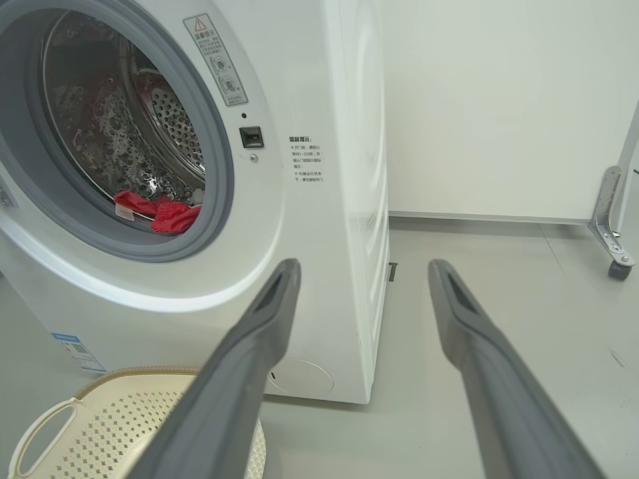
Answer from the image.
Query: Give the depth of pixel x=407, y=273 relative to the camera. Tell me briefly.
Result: Estimated at 86.3 cm.
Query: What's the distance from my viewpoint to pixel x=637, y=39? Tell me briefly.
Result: Approximately 59.8 cm.
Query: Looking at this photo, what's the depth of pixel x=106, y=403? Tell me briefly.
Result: Close to 50.4 cm.
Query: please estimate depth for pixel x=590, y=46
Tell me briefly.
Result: Pixel x=590, y=46 sits about 62.9 cm away.
